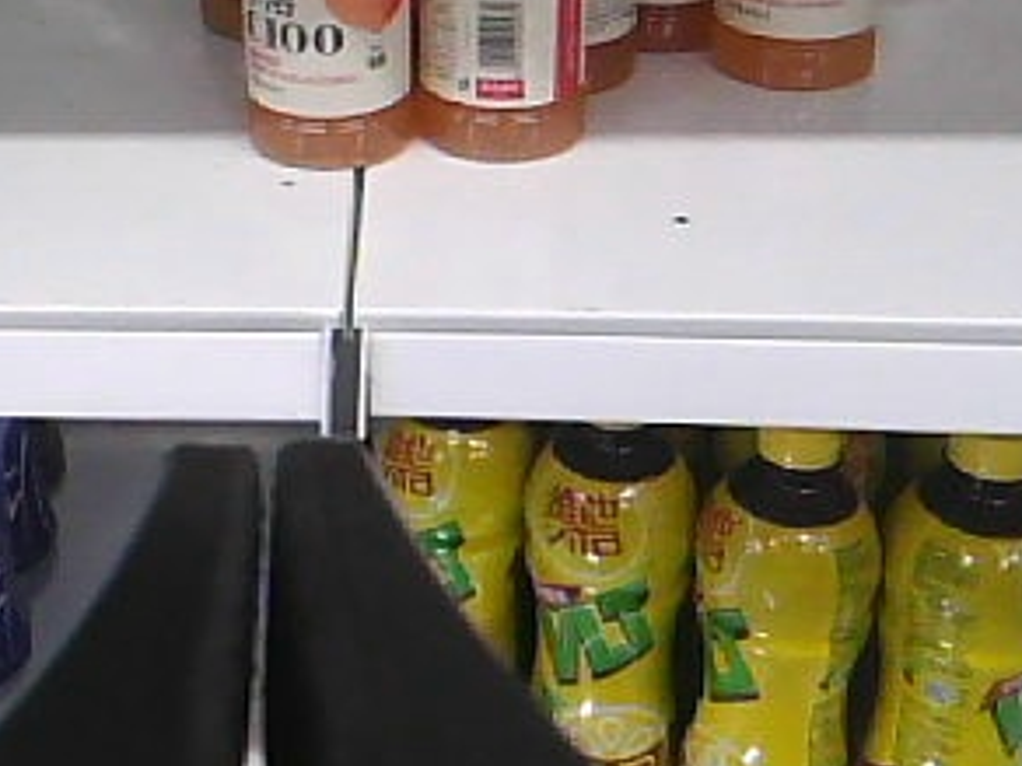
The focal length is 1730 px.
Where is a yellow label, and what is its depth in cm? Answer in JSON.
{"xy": [607, 543], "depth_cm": 67.3}
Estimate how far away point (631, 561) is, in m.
0.674
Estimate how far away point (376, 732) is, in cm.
8.0
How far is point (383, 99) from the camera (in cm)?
63.7
